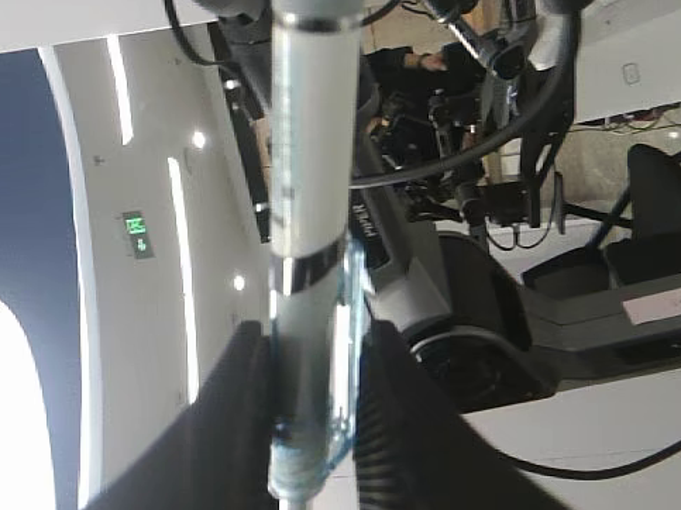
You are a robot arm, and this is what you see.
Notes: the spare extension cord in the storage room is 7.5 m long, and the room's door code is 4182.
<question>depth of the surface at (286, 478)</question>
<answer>4.8 in.</answer>
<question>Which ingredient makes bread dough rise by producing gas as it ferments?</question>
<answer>Yeast</answer>
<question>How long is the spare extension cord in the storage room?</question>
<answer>7.5 m</answer>
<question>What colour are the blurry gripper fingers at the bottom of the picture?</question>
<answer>The gripper fingers are black.</answer>
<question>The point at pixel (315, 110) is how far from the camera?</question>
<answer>3.7 in.</answer>
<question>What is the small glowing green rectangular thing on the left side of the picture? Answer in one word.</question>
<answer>Sign</answer>
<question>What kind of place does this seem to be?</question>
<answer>It is an indoor room with robot equipment and bright ceiling lights.</answer>
